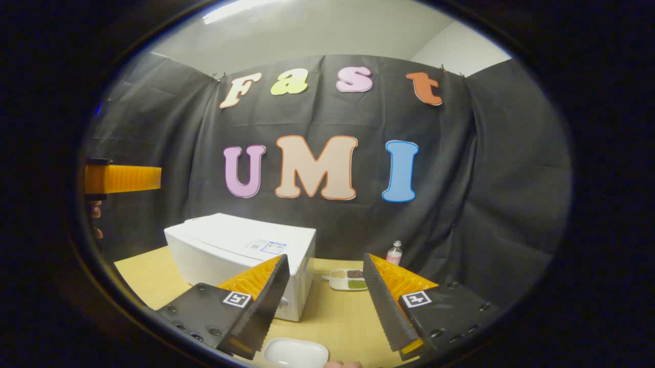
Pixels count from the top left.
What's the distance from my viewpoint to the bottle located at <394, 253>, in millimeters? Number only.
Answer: 568
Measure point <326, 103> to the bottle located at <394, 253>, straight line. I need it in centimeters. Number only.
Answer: 84.3
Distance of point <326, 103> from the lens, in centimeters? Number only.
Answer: 73.1
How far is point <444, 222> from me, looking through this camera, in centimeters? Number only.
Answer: 67.5
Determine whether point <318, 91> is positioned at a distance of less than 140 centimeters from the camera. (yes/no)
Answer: yes
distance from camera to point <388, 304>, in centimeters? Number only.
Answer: 6.6
